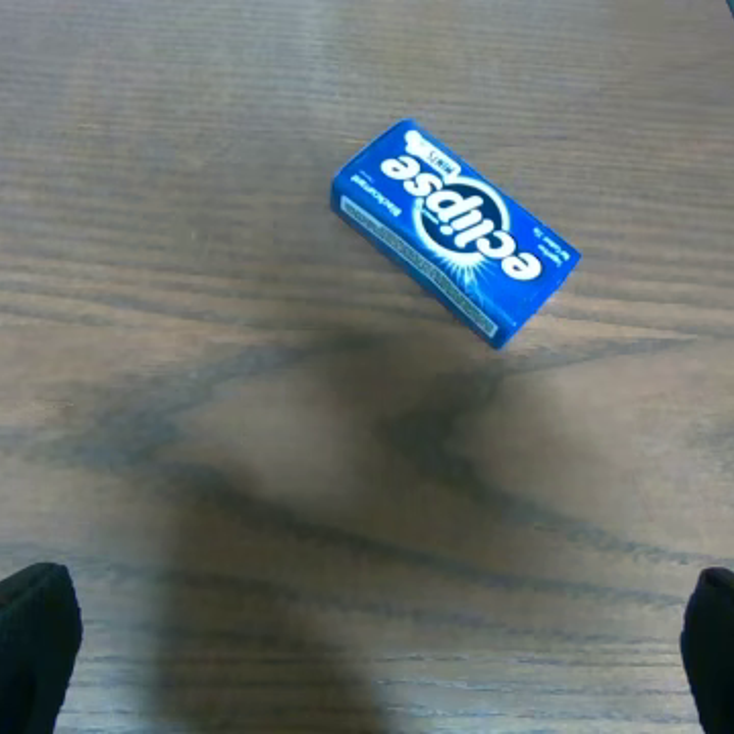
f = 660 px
### How much does the blue Eclipse gum box seen at (449, 227) measure along its longest side (m)? Format: JSON
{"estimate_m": 0.077}

### Width of the blue Eclipse gum box seen at (449, 227) please. I need it in m. Format: JSON
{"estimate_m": 0.039}

